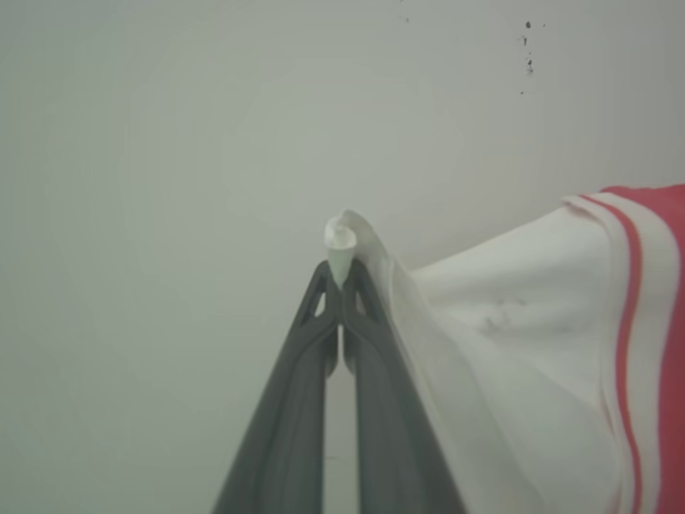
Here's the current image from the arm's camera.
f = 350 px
**What's the distance to point (257, 125) from the camera position?**
32.0 cm, roughly.

**How far does point (498, 71) lie from the point of view of this shot?**
30.6 cm, roughly.

**Kindly provide the distance between point (257, 125) and point (265, 279).**
Somewhere around 14.8 cm.

**what is distance of point (415, 44) to the camera**
Looks like 30.5 cm.

**how far away is point (265, 279) from the camera in this shot**
Around 34.9 cm.

**Work out how far point (427, 211) is from point (148, 279).**
Somewhere around 28.0 cm.

